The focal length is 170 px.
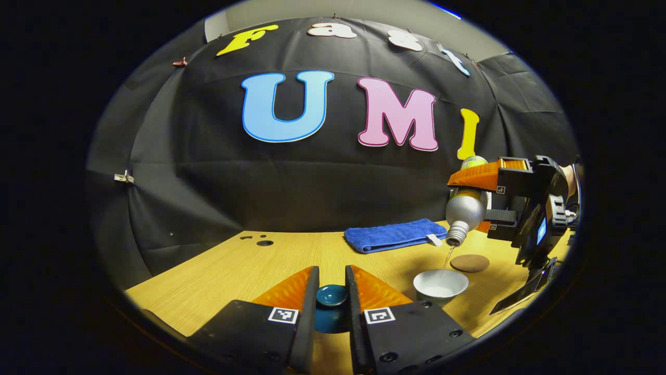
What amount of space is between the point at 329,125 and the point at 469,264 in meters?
0.607

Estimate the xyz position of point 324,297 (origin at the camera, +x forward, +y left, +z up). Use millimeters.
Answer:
(97, 9, -86)

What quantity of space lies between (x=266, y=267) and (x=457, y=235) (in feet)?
1.205

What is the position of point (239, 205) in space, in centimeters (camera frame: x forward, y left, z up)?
(55.4, 36.2, -6.1)

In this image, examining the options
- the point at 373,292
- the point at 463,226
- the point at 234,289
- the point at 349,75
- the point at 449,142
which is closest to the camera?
the point at 373,292

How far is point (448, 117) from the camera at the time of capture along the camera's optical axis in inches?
23.46

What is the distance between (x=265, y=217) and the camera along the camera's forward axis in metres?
0.589

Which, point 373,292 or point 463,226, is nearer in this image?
point 373,292

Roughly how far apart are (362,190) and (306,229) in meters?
0.271

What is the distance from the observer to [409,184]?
65.3 centimetres

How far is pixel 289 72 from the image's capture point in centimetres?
45.6

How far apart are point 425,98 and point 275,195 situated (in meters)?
0.774

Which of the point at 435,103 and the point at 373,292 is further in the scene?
the point at 435,103

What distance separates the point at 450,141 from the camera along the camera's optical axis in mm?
634

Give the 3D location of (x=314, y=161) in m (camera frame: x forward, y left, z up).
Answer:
(0.564, 0.075, 0.113)

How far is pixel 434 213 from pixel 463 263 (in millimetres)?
513

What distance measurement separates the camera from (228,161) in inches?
19.83

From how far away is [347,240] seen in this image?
20.80 inches

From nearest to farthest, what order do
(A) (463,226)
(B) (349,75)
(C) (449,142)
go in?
(A) (463,226) → (B) (349,75) → (C) (449,142)

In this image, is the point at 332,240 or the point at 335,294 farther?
the point at 332,240

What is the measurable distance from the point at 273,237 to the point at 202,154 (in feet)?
1.488

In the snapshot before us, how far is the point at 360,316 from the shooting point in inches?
2.44

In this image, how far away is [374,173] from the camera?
0.615 m
